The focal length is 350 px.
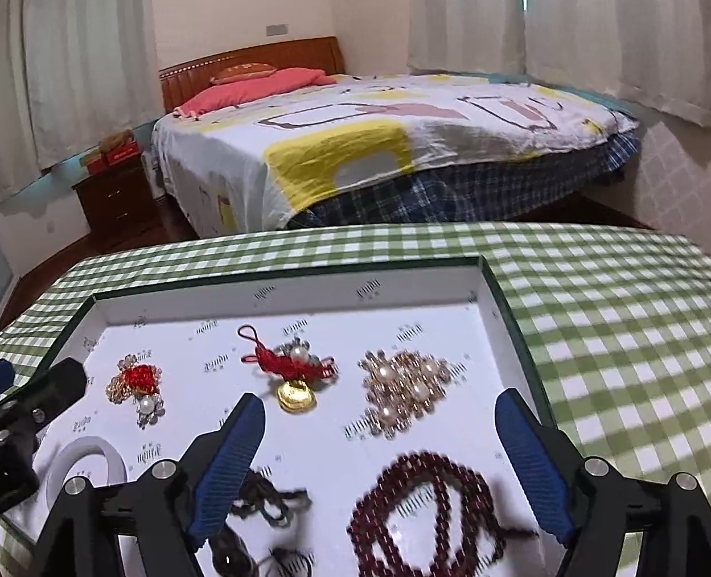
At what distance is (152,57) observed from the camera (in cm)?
156.9

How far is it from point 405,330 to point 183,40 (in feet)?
8.476

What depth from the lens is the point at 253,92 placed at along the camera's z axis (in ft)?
5.523

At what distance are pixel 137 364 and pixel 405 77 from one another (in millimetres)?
1985

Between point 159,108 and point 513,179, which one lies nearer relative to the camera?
point 513,179

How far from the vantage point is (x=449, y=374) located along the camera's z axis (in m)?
0.186

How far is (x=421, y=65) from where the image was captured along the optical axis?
5.621 ft

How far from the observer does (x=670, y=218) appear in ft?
3.276

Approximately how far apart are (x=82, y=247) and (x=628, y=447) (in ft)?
8.722

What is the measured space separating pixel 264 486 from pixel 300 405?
5.1 centimetres

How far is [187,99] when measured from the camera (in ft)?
6.163

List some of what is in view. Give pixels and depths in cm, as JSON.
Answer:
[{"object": "pearl-and-gold cluster brooch", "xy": [405, 385], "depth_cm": 18.2}, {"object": "gold ingot", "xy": [297, 397], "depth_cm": 18.2}]

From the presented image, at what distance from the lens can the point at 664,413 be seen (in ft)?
0.437

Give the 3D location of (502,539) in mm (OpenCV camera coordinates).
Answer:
(59, 102, 107)

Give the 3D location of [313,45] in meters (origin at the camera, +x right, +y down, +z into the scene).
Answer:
(-0.355, -1.868, 2.200)

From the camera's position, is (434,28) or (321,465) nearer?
(321,465)

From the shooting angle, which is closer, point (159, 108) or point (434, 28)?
point (434, 28)

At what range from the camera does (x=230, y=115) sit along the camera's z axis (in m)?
1.082
